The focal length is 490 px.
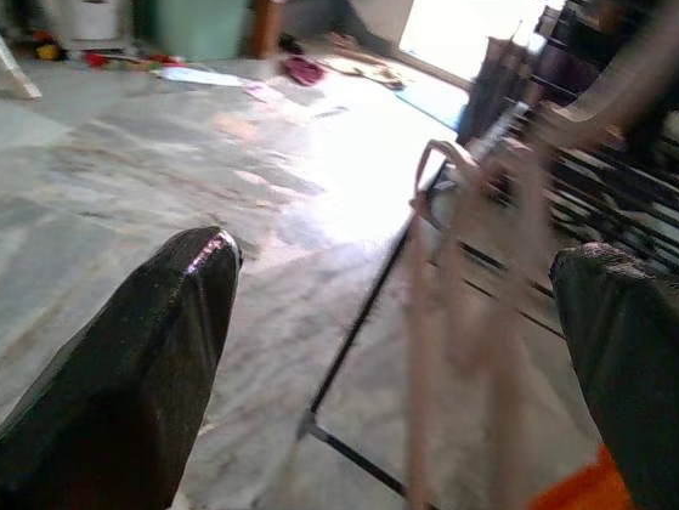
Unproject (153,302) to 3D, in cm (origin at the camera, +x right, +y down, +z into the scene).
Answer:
(-2.6, 0.7, 6.9)

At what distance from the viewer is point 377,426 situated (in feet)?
3.185

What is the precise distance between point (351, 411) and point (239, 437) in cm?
22.1

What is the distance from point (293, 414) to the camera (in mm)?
949

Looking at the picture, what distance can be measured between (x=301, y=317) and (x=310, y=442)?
0.297 metres

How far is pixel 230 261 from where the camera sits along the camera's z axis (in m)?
0.096

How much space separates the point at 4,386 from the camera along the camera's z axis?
85.4 centimetres

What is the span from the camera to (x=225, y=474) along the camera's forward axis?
841mm

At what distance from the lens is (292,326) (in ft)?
3.634

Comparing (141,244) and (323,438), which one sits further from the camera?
(141,244)

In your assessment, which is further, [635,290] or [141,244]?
[141,244]

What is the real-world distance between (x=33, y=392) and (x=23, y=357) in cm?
100.1

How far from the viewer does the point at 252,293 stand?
1147 millimetres

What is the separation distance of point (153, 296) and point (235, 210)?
1.310 meters

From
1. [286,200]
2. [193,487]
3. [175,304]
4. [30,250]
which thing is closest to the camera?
[175,304]

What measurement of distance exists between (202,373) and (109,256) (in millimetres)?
1144

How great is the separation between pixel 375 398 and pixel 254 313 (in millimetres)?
319

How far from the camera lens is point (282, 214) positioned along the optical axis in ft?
4.584

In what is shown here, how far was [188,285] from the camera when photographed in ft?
0.243

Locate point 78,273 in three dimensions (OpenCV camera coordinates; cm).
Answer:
(-55.2, 4.0, 105.5)

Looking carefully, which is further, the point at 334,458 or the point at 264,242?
the point at 264,242

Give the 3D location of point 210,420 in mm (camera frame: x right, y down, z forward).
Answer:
(-231, 297, 900)

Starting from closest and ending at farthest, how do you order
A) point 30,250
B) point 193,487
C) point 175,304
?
point 175,304 < point 193,487 < point 30,250
